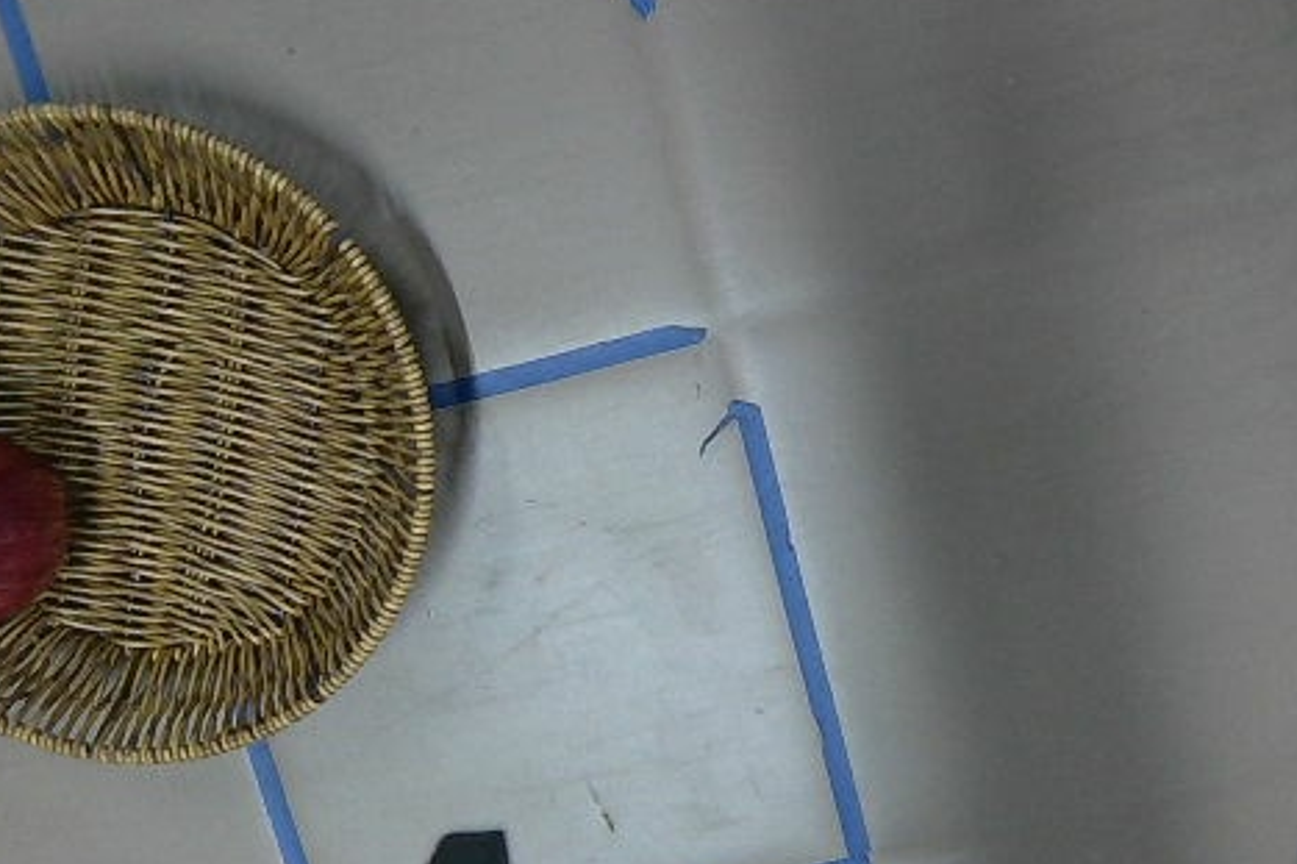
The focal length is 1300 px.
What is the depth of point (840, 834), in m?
0.542
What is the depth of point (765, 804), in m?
0.541
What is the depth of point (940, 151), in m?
0.491
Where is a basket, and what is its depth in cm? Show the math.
Position in the image: (112, 293)
Opposite edges: (155, 115), (155, 759)
Span in the image = 759 - 115 = 644 px
Physical span ≈ 24.4 cm
Depth = focal length * physical span / span in the image = 1300 * 24.4 / 644 = 49.3 cm
